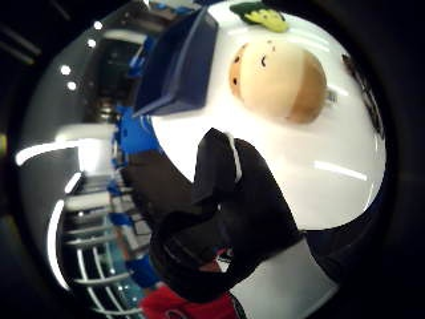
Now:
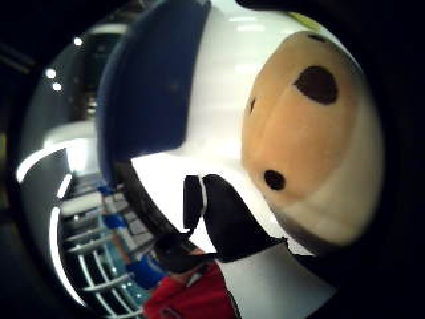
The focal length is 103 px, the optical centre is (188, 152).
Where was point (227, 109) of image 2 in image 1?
[227, 83]
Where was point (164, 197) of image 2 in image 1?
[182, 155]
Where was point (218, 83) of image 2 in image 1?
[221, 72]
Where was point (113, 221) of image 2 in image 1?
[119, 219]
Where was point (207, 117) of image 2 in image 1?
[216, 89]
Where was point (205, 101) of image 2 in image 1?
[214, 82]
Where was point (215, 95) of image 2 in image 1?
[220, 78]
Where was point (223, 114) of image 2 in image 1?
[225, 86]
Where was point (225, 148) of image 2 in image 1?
[227, 103]
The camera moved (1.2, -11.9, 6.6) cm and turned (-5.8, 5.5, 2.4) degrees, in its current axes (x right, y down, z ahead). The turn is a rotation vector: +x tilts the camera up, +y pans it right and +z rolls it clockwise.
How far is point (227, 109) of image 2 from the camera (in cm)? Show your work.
Same point in image 1: (227, 83)
Lens distortion: too large to triangulate
Depth by eye ≈ 11.1 cm
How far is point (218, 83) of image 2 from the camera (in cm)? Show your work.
Same point in image 1: (221, 72)
Lens distortion: too large to triangulate
Depth by eye ≈ 11.1 cm
